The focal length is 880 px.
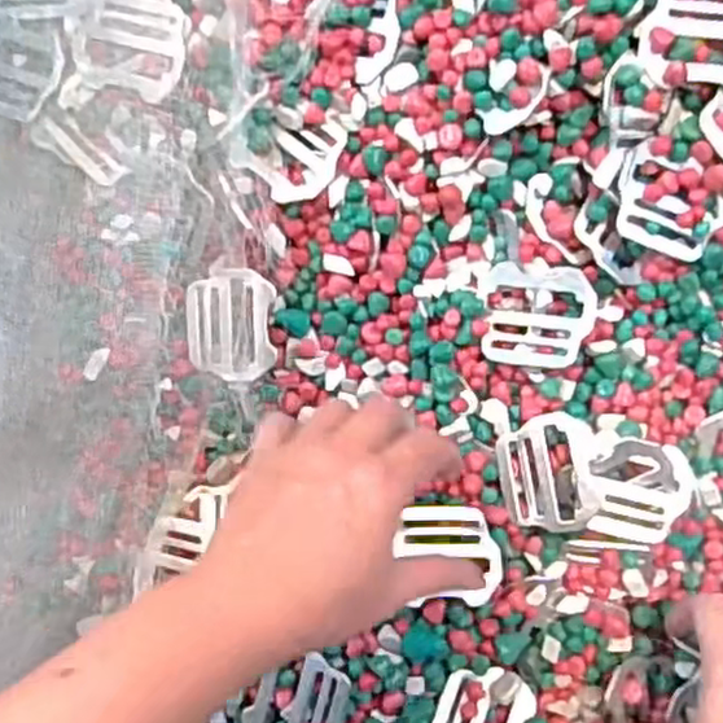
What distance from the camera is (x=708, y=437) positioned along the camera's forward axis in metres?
0.44

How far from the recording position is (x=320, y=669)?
1.376 ft

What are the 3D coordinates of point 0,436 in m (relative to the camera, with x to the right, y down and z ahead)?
(-0.149, 0.032, 0.371)

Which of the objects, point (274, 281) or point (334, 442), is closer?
point (334, 442)

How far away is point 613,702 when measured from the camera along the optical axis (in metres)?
0.42

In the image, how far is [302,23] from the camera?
44.4cm

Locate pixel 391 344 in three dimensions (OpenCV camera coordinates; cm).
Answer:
(1.6, -0.8, 45.1)

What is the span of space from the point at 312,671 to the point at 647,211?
0.891 feet

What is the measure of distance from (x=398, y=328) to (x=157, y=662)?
0.703 feet

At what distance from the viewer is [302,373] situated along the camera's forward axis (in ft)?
1.50

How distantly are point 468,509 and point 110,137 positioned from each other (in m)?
0.26

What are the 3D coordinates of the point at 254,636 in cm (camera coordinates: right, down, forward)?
(-3.9, 9.9, 31.2)

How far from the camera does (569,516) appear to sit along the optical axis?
1.413 feet

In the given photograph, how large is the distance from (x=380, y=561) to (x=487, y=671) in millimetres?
131

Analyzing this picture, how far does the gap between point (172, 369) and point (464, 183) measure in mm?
178

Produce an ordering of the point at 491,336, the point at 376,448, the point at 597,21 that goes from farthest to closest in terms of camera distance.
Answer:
the point at 491,336 → the point at 597,21 → the point at 376,448

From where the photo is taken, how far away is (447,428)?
17.44 inches

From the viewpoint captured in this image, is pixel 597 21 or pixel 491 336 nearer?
pixel 597 21

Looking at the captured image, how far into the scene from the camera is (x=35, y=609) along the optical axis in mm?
445

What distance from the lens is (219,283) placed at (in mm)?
462

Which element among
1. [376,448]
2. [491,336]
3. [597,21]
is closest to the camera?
[376,448]

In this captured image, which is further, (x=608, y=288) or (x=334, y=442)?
(x=608, y=288)

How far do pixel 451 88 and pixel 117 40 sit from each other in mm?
171
